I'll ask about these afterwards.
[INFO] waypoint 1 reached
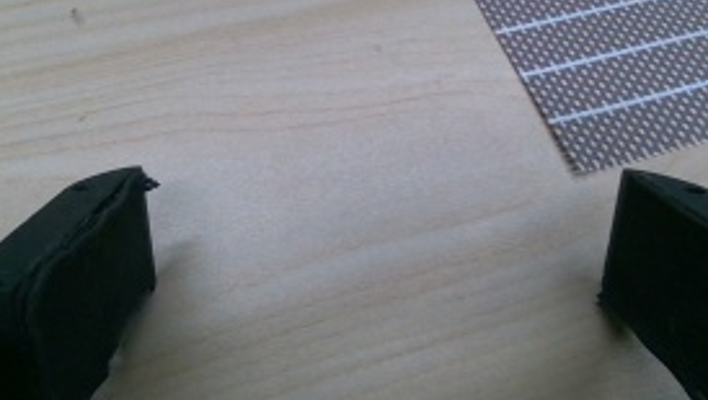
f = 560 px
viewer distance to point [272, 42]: 0.125m
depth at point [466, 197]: 0.110m
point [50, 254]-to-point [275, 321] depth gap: 0.034m
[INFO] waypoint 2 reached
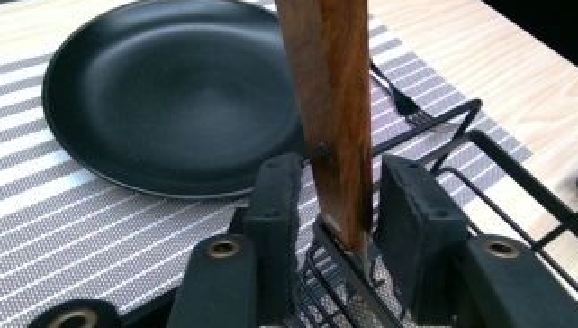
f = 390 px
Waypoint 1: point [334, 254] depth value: 0.104m
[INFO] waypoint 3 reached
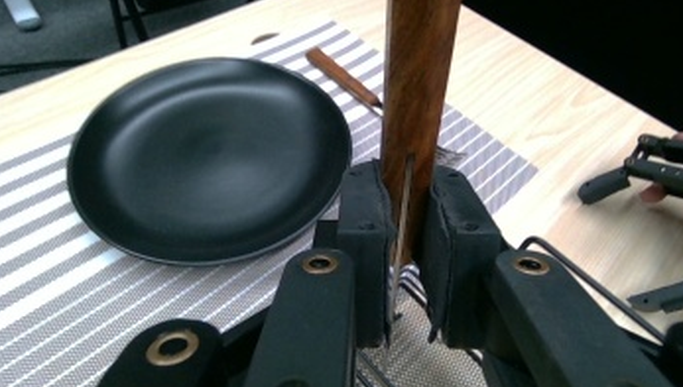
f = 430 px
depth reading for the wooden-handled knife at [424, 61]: 0.072m
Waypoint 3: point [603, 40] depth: 0.623m
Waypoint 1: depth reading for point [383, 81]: 0.121m
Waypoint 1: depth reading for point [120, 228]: 0.078m
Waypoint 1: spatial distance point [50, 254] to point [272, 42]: 0.076m
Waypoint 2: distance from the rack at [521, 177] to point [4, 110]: 0.324m
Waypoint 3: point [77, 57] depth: 1.336m
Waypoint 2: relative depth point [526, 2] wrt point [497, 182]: 0.297m
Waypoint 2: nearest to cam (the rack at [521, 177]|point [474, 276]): Point [474, 276]
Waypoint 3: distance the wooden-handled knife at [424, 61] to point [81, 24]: 1.703m
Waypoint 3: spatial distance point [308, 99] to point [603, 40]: 0.519m
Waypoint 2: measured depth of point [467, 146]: 0.321m
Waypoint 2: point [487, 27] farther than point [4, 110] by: 0.152m
